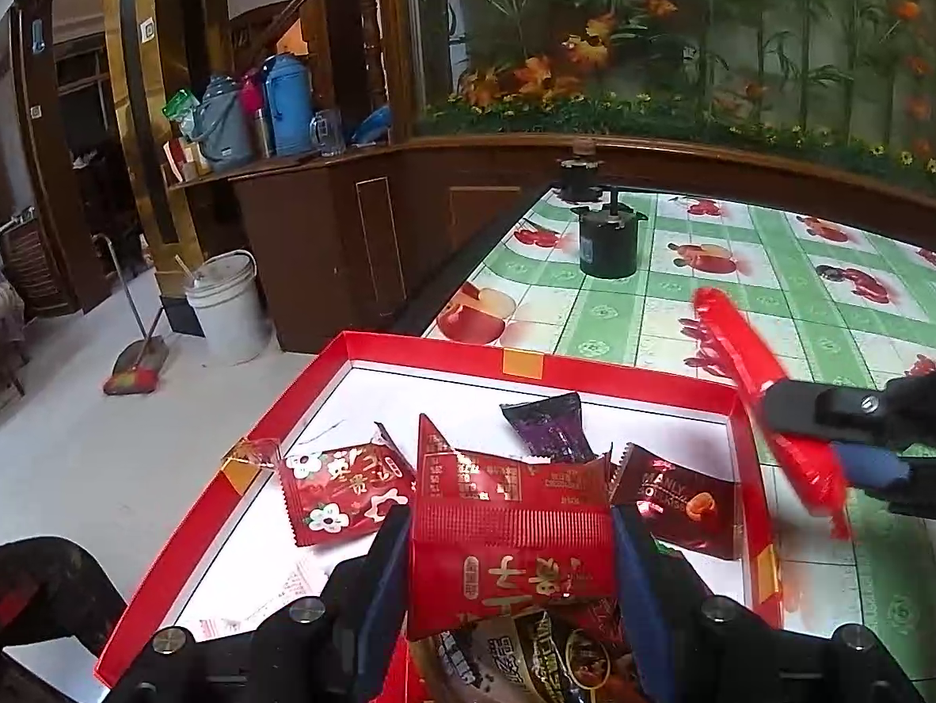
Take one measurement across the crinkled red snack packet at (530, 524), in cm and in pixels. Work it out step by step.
True size ≈ 4.5 cm
Edge pixels: (411, 527), (611, 522)
Apparent size = √((611 − 411)² + (527 − 522)²) = 200 px
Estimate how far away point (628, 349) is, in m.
0.358
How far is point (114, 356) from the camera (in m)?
1.863
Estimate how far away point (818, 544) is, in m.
0.211
